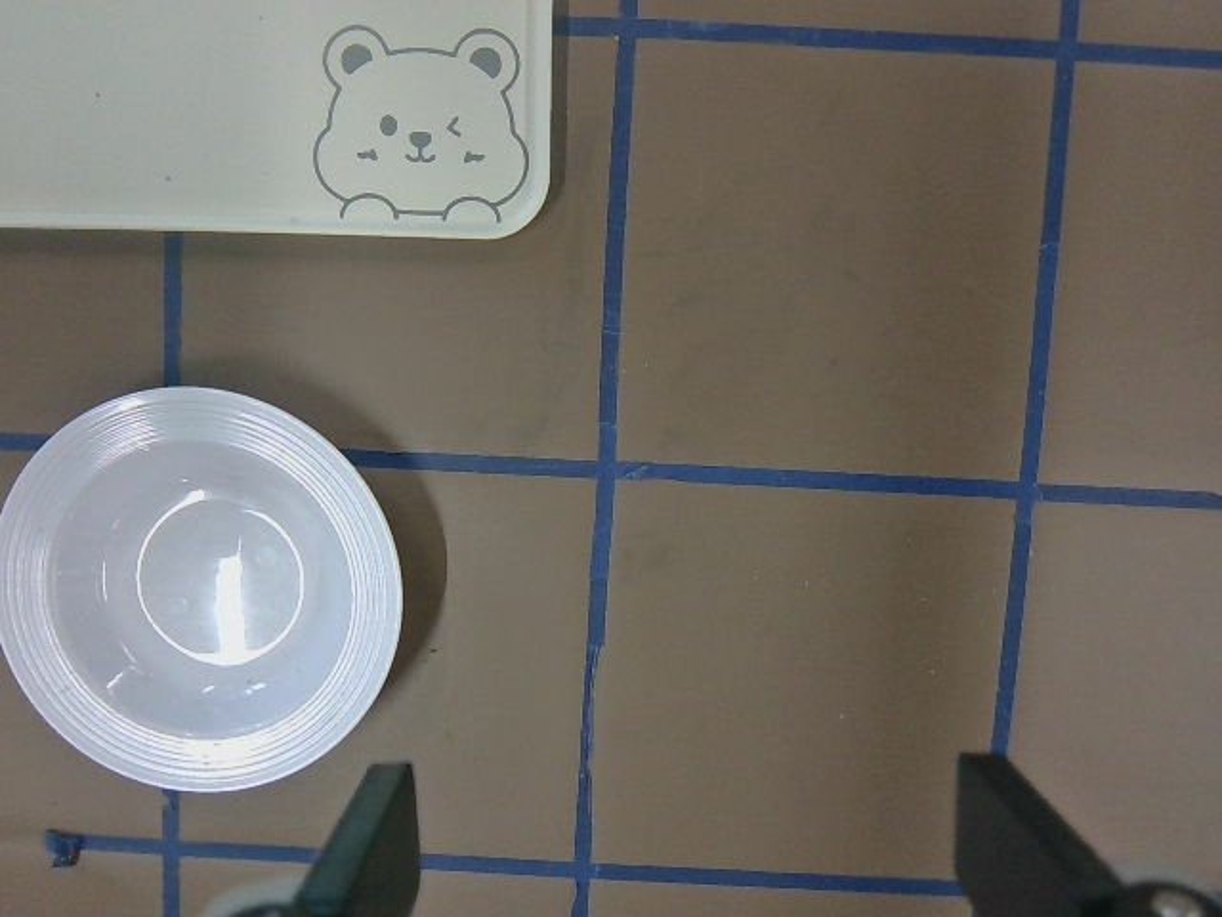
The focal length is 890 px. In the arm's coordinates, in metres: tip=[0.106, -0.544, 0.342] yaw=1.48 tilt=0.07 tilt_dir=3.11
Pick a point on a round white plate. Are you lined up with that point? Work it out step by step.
Round white plate: pixel (201, 587)
Where the gripper would land: (641, 537)
Gap right in the picture ≈ -0.251 m
Gap up in the picture ≈ -0.022 m
Picture right, in the arm's axes = (cos(yaw), sin(yaw)) = (cos(1.48), sin(1.48)) = (0.091, 0.996)
Picture up, in the arm's axes = (-sin(yaw), cos(yaw)) = (-0.996, 0.091)
Move = gap right · picture right + gap up · picture up = -0.251 · (0.091, 0.996) + (-0.022) · (-0.996, 0.091) = (-0.001, -0.252) m
Goal = tip + move = (0.106, -0.544) + (-0.001, -0.252) = (0.105, -0.796) m
Length of the move = √((-0.001)² + (-0.252)²) = 0.252 m
Lined up (within 0.02 m)? 0.252 ≥ 0.02, so no
